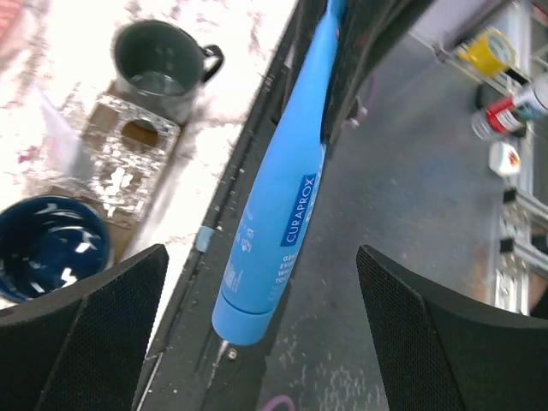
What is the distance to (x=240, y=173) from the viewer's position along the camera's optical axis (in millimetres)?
468

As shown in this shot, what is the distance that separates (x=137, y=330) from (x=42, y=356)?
48 millimetres

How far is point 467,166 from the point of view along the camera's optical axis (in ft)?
2.144

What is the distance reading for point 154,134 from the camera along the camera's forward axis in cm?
32.9

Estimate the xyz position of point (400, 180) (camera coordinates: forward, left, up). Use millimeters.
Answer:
(577, -213, 51)

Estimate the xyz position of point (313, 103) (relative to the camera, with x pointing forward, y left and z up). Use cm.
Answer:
(11.2, -1.2, 3.6)

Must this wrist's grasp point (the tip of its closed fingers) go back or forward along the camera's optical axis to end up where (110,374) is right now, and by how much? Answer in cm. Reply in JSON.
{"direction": "back", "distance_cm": 5.2}

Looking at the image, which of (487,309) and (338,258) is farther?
(338,258)

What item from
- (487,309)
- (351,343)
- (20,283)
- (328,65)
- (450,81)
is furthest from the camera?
(450,81)

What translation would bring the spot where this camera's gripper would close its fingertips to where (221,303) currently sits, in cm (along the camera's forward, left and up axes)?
(0.6, 1.9, -2.5)

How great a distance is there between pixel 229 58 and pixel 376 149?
28.2cm

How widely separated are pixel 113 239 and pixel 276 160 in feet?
0.980

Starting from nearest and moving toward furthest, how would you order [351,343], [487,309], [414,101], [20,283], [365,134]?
[487,309]
[20,283]
[351,343]
[365,134]
[414,101]

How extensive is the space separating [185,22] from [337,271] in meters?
0.431

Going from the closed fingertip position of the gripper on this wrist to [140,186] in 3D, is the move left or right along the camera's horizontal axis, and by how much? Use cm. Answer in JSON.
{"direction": "left", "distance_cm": 12.0}

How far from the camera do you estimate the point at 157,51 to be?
38.0cm

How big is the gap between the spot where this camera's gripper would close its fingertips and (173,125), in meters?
0.237

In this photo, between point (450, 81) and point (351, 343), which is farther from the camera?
point (450, 81)

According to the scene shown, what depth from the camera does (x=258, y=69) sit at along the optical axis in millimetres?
525

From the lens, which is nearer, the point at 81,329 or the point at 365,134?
the point at 81,329

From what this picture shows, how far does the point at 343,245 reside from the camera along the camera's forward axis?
500mm

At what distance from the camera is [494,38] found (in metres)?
0.745

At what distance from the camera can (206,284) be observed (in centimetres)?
41.2

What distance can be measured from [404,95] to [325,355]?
490 mm

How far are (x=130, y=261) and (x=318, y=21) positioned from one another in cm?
10.3

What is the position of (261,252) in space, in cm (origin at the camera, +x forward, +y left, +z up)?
(13.4, 0.6, -1.7)

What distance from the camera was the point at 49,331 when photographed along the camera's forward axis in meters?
0.072
